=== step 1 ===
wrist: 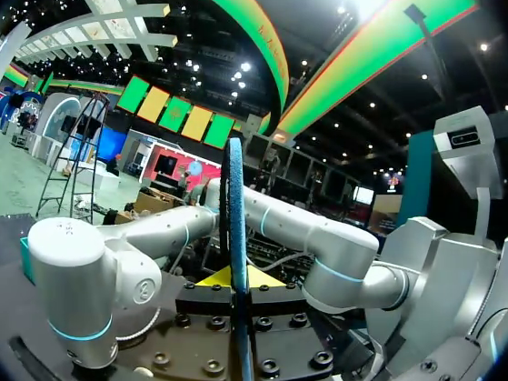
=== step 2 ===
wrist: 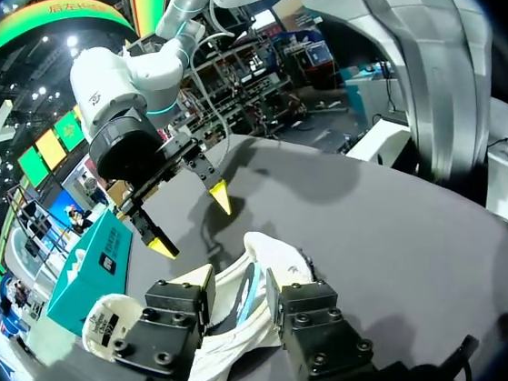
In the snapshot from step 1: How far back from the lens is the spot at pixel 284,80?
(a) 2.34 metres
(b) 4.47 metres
b
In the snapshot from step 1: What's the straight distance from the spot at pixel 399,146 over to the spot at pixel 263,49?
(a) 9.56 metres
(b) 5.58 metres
b
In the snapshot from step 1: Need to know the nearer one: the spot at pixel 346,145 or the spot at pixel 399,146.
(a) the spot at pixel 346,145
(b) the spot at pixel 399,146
b
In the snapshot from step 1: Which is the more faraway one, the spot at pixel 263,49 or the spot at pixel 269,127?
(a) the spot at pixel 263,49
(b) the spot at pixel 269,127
b
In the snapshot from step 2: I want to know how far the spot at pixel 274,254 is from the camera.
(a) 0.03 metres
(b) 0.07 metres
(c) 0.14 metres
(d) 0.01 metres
c
